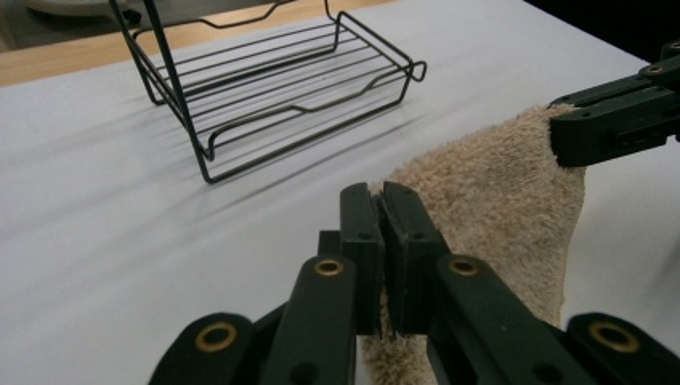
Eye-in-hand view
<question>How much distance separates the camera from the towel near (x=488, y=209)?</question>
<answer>12.8 centimeters</answer>
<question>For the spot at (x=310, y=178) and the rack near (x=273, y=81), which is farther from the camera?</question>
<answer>the rack near (x=273, y=81)</answer>
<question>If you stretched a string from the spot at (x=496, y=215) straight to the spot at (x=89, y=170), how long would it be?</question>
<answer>26.7 centimeters</answer>
